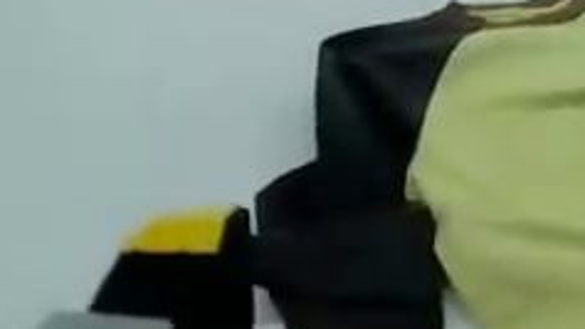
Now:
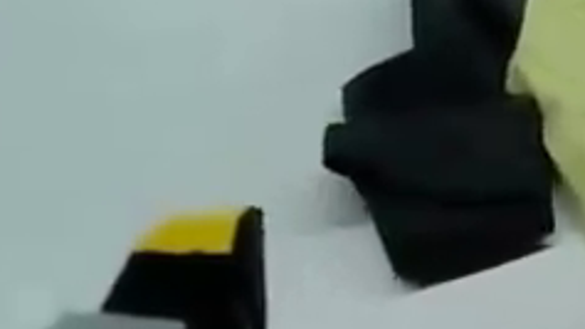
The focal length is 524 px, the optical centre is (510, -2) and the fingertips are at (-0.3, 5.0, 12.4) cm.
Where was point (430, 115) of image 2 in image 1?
[330, 224]
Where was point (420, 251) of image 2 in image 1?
out of view
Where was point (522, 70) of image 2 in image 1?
[417, 177]
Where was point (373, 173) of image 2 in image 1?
[278, 282]
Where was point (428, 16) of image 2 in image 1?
[331, 125]
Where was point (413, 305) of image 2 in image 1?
out of view
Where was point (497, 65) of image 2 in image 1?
[396, 172]
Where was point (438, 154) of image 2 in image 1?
[337, 262]
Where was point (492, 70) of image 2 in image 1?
[391, 177]
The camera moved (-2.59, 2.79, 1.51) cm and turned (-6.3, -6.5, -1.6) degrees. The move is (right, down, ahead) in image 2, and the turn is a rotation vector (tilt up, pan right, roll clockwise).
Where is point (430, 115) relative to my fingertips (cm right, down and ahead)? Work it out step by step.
Same point in image 1: (330, 224)
Lens distortion: too large to triangulate
Depth by eye ~ 23.1 cm
Right of the camera ~ -3.6 cm
Down from the camera ~ 5.3 cm
From the fingertips = (right, down, depth) - fingertips = (-3.6, 5.3, 23.1) - (-0.3, 5.0, 12.4) = (-3.3, 0.3, 10.7) cm
Between the fingers? no
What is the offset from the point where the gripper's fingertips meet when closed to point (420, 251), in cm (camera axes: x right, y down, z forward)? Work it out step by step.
Same point in image 1: out of view, so can't triangulate
Depth by eye ~ 17.5 cm
Right of the camera ~ -3.3 cm
Down from the camera ~ 9.3 cm
From the fingertips = (right, down, depth) - fingertips = (-3.3, 9.3, 17.5) - (-0.3, 5.0, 12.4) = (-3.0, 4.3, 5.1) cm
Between the fingers? no
